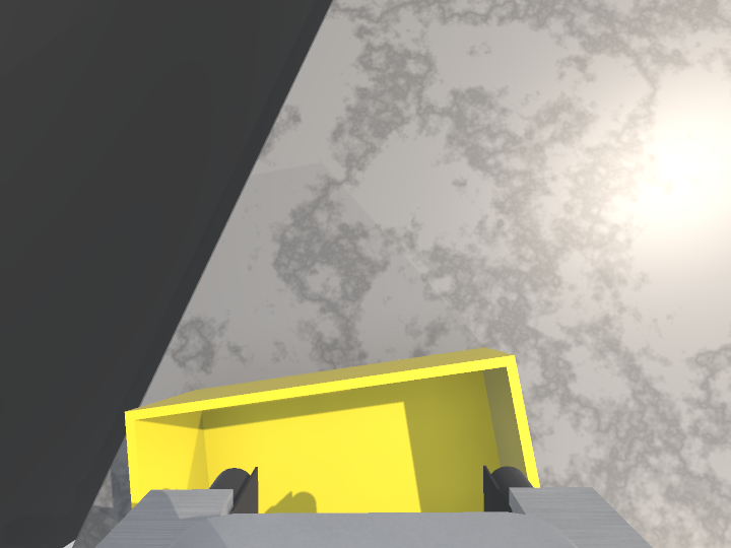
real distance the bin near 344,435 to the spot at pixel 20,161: 535 mm
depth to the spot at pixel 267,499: 282 mm
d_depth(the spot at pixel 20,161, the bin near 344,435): 244 mm
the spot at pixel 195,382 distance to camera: 298 mm
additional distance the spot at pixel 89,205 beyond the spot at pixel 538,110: 353 mm
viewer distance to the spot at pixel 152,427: 236 mm
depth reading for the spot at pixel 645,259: 281 mm
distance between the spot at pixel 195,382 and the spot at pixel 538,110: 305 mm
